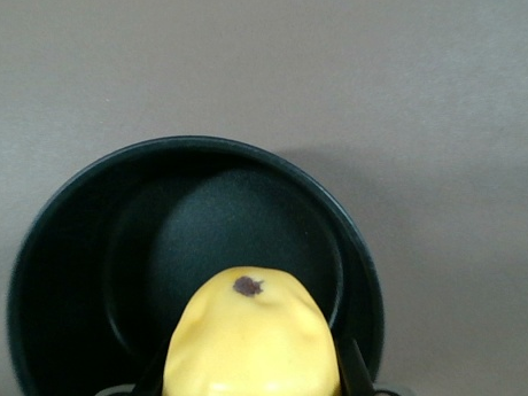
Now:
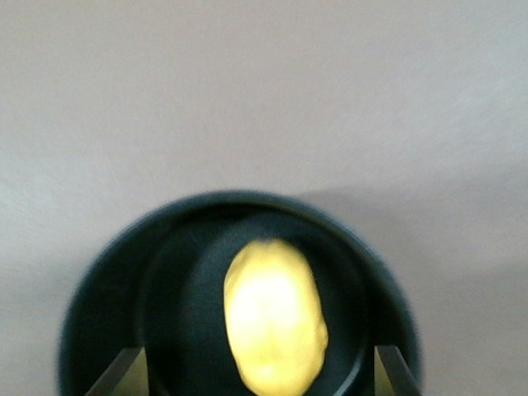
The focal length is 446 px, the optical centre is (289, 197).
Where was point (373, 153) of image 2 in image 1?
[354, 110]
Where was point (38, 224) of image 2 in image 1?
[4, 173]
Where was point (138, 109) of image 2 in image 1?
[109, 56]
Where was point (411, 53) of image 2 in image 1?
[398, 6]
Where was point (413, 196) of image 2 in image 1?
[394, 158]
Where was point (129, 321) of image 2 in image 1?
[95, 276]
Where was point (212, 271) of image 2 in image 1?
[182, 228]
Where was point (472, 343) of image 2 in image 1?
[447, 311]
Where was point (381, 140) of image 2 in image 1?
[363, 97]
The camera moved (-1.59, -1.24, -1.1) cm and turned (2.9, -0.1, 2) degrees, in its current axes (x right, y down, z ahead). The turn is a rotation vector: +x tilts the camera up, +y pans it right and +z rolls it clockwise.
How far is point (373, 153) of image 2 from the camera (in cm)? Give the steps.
In image 1: (354, 110)
Lens distortion: small
Corrected for the turn = (354, 110) rotated by (-2.9, 0.1, -2) degrees = (352, 131)
Parallax in y = 131 − 153 = -22 px
Pixels from centre = 131 − 197 = -66 px
Depth = (focal length × move down − pixels from centre × move ahead) ÷ parallax = (446 × (-1.24) − (-66) × (-1.1)) ÷ (-22) = (-553.04 − 72.6) ÷ (-22) = -625.64 ÷ (-22) = 28.4 cm
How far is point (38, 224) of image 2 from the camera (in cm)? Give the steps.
In image 1: (4, 173)
Lens distortion: small
Corrected for the turn = (4, 173) rotated by (-2.9, 0.1, -2) degrees = (5, 206)
Parallax in x = 5 − 38 = -33 px
Pixels from centre = 5 − 289 = -284 px
Depth = (focal length × move right − pixels from centre × move ahead) ÷ parallax = (446 × (-1.59) − (-284) × (-1.1)) ÷ (-33) = (-709.14 − 312.4) ÷ (-33) = -1021.54 ÷ (-33) = 31.0 cm
